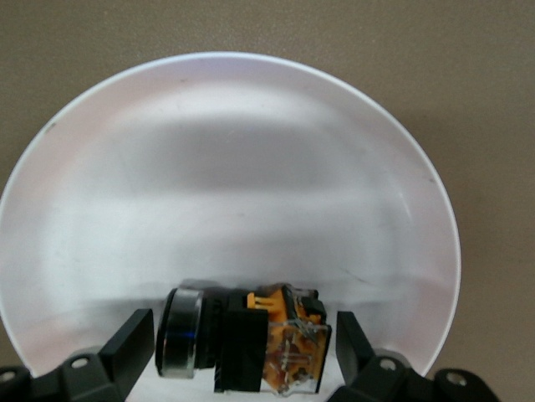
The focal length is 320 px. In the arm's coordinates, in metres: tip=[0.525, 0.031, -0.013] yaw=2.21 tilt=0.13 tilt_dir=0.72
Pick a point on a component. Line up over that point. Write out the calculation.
Component: pixel (264, 337)
Going straight down, the gripper lands at: (248, 320)
Gap right in the image ≈ 0.008 m
Gap up in the image ≈ 0.015 m, ignoring height (the point only appears below the landing spot because of the viewpoint)
Image right, in the arm's axes = (cos(yaw), sin(yaw)) = (cos(2.21), sin(2.21)) = (-0.597, 0.803)
Image up, in the arm's axes = (-sin(yaw), cos(yaw)) = (-0.803, -0.597)
Move = gap right × image right + gap up × image up = 0.008 × (-0.597, 0.803) + 0.015 × (-0.803, -0.597) = (-0.017, -0.003) m
Goal = tip + move = (0.525, 0.031) + (-0.017, -0.003) = (0.508, 0.028) m
Distance to move = √((-0.017)² + (-0.003)²) = 0.017 m
Lined up already (within 0.02 m)? 0.017 < 0.02, so yes
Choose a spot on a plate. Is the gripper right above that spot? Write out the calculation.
Plate: pixel (226, 169)
Going straight down, the gripper lands at: (248, 320)
Gap right in the image ≈ -0.007 m
Gap up in the image ≈ 0.078 m
Image right, in the arm's axes = (cos(yaw), sin(yaw)) = (cos(2.21), sin(2.21)) = (-0.597, 0.803)
Image up, in the arm's axes = (-sin(yaw), cos(yaw)) = (-0.803, -0.597)
Move = gap right × image right + gap up × image up = -0.007 × (-0.597, 0.803) + 0.078 × (-0.803, -0.597) = (-0.058, -0.052) m
Goal = tip + move = (0.525, 0.031) + (-0.058, -0.052) = (0.467, -0.021) m
Distance to move = √((-0.058)² + (-0.052)²) = 0.078 m
Lined up (within 0.02 m)? 0.078 ≥ 0.02, so no
